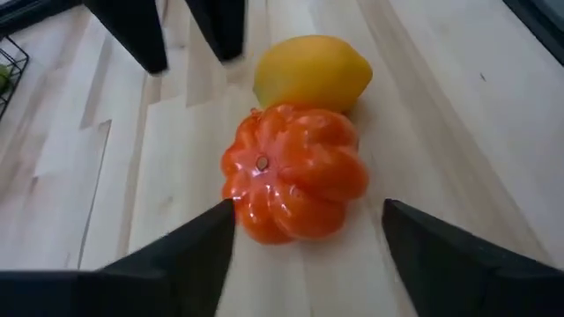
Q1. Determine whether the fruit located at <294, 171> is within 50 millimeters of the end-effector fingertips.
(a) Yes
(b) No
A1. a

